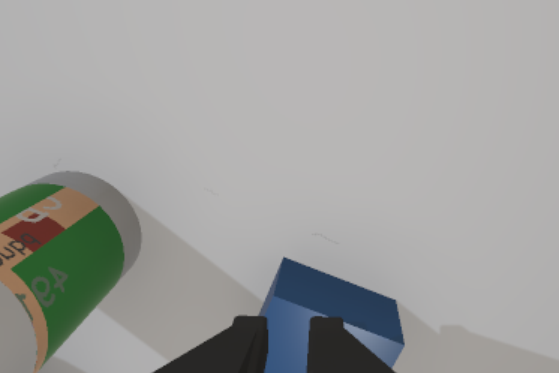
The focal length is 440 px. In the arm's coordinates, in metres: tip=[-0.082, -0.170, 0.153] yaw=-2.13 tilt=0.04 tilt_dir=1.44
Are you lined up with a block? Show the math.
Block: at (322, 297)
Spot straight below the gripper: (305, 243)
Error right in the picture ~ 0.008 m
Error up in the picture ~ -0.013 m
Picture right, in the arm's axes = (cos(yaw), sin(yaw)) = (cos(-2.13), sin(-2.13)) = (-0.531, -0.848)
Picture up, in the arm's axes = (-sin(yaw), cos(yaw)) = (0.848, -0.531)
Move = error right * picture right + error up * picture up = 0.008 * (-0.531, -0.848) + (-0.013) * (0.848, -0.531) = (-0.015, 0.000) m
Goal = tip + move = (-0.082, -0.170) + (-0.015, 0.000) = (-0.097, -0.170) m
Length of the move = sqrt((-0.015)**2 + 0.000**2) = 0.015 m
Lined up (within 0.02 m)? 0.015 < 0.02, so yes
